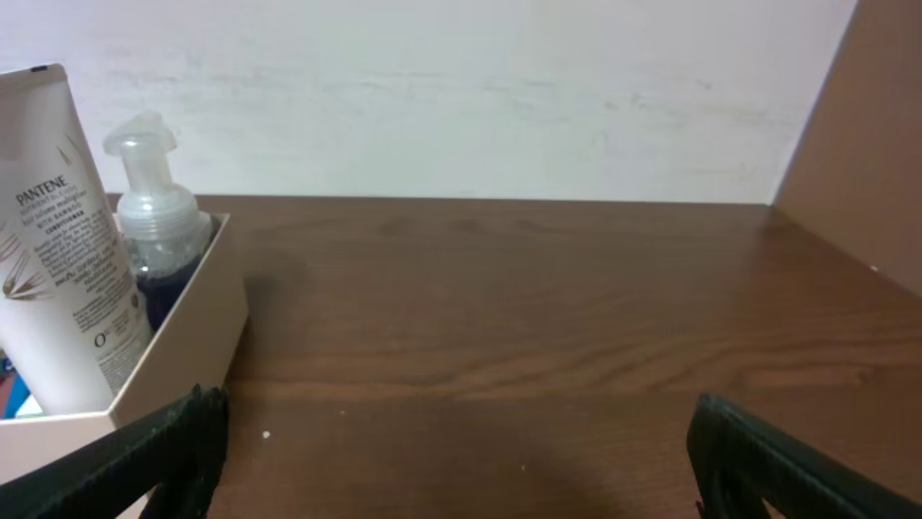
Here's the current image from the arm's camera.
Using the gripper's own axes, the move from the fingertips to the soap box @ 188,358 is 15.2 cm left, 8.9 cm down and 14.1 cm forward.
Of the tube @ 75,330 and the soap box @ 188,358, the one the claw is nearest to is the tube.
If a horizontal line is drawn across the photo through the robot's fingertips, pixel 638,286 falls above it.
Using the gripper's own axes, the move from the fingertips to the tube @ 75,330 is 15.6 cm left, 3.5 cm down and 8.7 cm forward.
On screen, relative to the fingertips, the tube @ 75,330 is higher.
